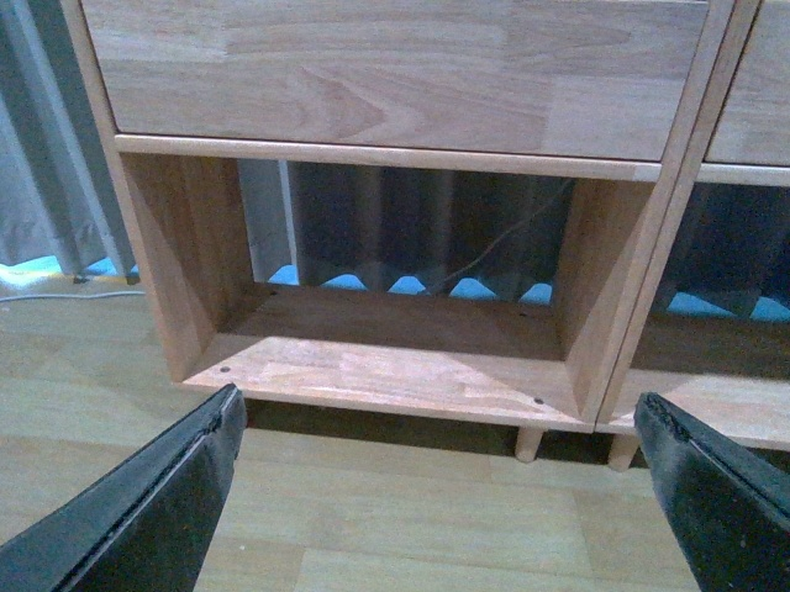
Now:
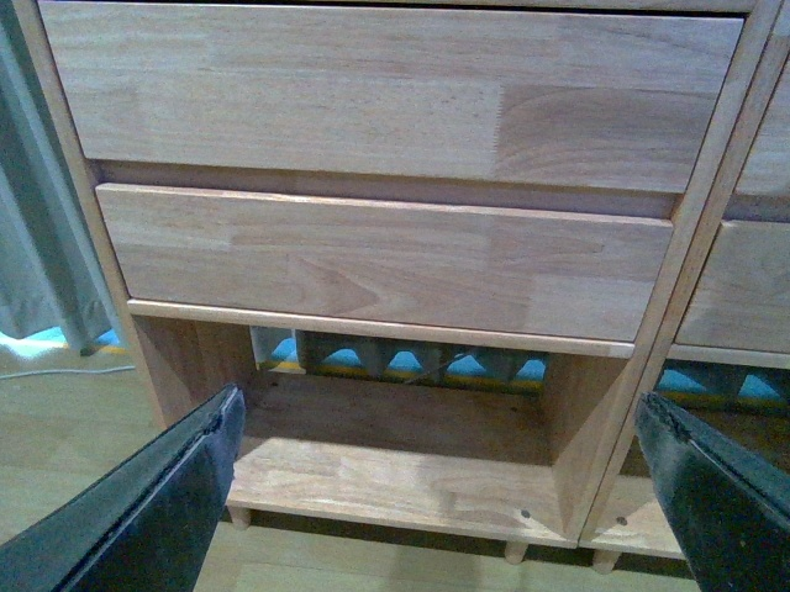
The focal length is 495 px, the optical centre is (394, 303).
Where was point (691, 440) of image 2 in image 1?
on the gripper
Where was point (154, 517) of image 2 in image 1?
on the gripper
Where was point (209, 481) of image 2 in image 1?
on the gripper
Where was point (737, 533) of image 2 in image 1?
on the gripper
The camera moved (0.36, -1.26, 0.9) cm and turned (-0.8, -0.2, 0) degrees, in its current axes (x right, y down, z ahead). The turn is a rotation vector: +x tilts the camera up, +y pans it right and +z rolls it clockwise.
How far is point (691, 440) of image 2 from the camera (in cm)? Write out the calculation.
Same point in image 1: it moves with the camera, so can't triangulate
Estimated depth ≈ 8.4 cm
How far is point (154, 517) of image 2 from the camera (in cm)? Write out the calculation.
Same point in image 1: it moves with the camera, so can't triangulate
Estimated depth ≈ 7.1 cm
